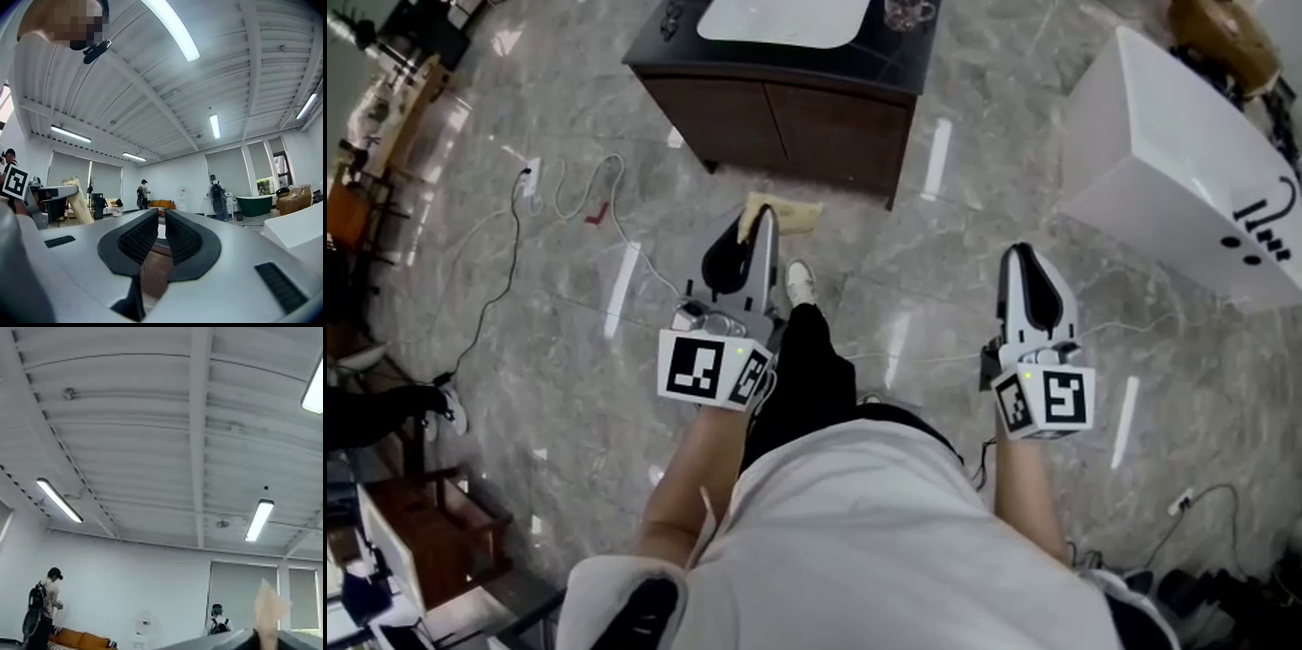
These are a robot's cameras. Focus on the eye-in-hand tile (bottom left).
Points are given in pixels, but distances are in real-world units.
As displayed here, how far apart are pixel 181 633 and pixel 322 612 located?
10.167ft

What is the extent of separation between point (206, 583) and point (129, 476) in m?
2.533

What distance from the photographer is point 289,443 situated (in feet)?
5.799

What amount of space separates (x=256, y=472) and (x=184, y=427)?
983 millimetres

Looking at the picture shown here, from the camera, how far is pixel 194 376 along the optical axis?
1486 millimetres

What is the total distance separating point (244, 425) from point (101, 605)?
13.333 ft

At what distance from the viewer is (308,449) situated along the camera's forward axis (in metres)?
1.720

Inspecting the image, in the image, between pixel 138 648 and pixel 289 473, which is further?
pixel 138 648

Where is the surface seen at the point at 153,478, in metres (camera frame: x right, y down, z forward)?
(-0.115, -0.132, 2.915)

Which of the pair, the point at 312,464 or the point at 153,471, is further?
the point at 153,471

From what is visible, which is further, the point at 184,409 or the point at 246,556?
the point at 246,556

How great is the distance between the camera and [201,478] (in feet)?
7.858

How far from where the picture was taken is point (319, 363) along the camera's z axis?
36.63 inches

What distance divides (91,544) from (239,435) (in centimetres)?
401.7

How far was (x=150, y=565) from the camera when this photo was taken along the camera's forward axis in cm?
417.5

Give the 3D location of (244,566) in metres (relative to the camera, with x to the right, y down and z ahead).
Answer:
(1.699, 1.687, 3.830)

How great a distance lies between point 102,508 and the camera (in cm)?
398.3

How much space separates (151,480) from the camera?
9.683 feet

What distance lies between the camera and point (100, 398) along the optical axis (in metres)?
2.138

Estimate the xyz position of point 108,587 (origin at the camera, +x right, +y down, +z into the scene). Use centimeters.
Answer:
(-120.9, 190.9, 404.1)

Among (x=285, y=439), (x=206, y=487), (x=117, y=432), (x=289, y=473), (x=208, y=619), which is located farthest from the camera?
(x=208, y=619)

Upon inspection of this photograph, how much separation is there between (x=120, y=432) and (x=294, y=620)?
14.603 ft

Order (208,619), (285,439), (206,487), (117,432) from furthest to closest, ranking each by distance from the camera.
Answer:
1. (208,619)
2. (206,487)
3. (117,432)
4. (285,439)
